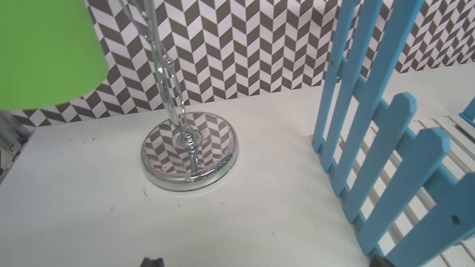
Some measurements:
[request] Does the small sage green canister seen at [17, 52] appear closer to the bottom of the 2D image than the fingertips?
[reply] No.
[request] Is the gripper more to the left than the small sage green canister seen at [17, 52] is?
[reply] no
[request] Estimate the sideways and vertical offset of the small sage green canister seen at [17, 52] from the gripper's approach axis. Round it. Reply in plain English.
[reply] The in-plane displacement from the gripper axis to the small sage green canister seen at [17, 52] amounts to 13cm to the left and 8cm up.
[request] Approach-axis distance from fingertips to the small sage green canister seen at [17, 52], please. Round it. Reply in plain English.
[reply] For the fingertips to be even with the small sage green canister seen at [17, 52], the arm must advance 6cm.
